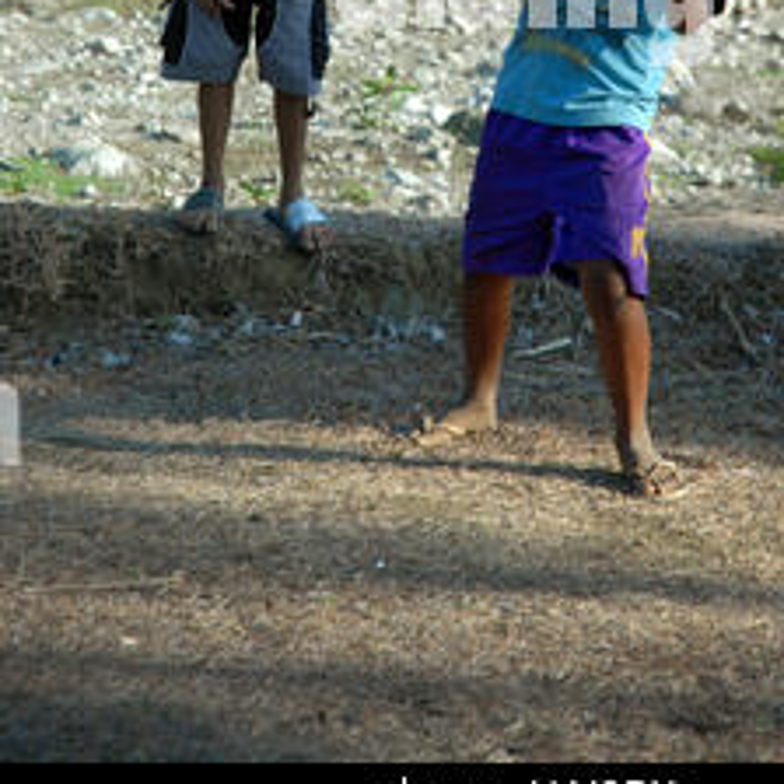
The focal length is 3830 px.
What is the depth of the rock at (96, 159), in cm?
1300.8
